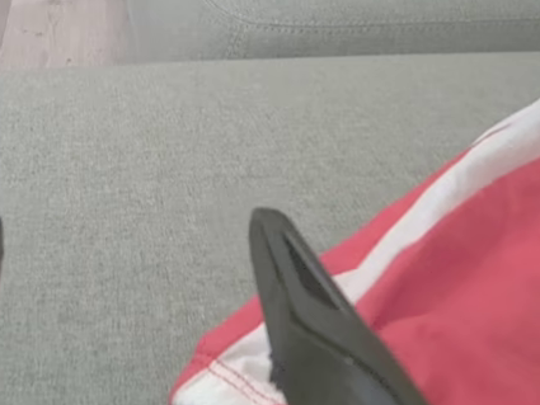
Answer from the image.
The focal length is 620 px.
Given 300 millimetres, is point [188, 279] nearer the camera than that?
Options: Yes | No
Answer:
Yes
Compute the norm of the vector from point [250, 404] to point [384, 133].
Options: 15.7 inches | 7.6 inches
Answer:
7.6 inches
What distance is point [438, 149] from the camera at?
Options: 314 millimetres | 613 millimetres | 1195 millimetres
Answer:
314 millimetres
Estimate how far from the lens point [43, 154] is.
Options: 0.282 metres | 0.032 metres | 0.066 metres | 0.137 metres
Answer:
0.282 metres
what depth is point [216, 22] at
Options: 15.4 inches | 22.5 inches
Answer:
22.5 inches
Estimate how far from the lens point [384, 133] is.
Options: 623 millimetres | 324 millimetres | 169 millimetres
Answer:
324 millimetres
